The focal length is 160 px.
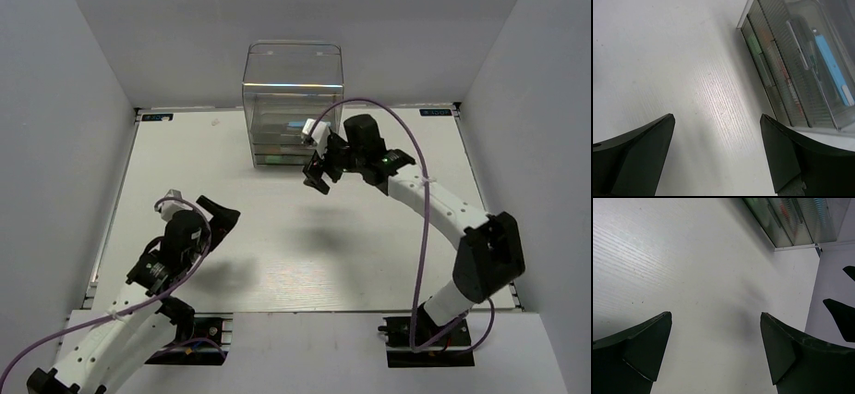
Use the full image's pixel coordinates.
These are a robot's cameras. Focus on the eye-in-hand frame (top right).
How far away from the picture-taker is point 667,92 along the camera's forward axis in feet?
1.07

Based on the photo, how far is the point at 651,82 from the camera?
0.32 metres

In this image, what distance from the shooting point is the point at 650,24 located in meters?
0.34

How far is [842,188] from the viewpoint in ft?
0.17

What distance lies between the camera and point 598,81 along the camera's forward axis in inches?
12.15

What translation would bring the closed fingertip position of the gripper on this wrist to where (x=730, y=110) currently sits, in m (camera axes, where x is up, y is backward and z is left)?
(-0.004, -0.192, -0.020)

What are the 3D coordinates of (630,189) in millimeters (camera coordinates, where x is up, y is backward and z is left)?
(-47, -83, 49)

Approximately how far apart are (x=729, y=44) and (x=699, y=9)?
0.346 feet

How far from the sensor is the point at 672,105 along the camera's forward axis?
0.33m

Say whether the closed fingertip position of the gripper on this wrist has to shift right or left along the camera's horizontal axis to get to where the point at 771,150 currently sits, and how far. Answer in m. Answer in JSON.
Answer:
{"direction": "right", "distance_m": 0.042}

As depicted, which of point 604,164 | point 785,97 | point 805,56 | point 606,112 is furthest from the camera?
point 606,112

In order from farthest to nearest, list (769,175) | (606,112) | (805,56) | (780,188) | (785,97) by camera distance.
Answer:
(769,175), (606,112), (785,97), (805,56), (780,188)

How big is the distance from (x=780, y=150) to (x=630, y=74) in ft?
1.06

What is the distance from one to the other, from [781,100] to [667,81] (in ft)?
0.74

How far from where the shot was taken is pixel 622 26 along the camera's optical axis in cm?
33.0

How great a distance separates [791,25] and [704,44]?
19.8 centimetres

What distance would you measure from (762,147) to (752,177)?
6.5 cm

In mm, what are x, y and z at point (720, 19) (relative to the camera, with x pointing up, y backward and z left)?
(186, -366, 8)

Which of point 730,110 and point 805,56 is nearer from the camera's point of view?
point 805,56

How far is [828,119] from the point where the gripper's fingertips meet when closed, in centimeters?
14.5

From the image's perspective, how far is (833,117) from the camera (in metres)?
0.20

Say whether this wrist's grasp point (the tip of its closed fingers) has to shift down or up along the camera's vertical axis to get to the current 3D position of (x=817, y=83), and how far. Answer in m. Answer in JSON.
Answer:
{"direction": "up", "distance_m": 0.037}

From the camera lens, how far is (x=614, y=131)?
30.2 centimetres

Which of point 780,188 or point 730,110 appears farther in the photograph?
point 730,110

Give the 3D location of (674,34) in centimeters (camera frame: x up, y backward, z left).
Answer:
(14.2, -34.4, 10.8)

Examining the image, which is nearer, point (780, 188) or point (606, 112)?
point (780, 188)

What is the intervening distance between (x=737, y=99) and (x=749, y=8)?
176mm
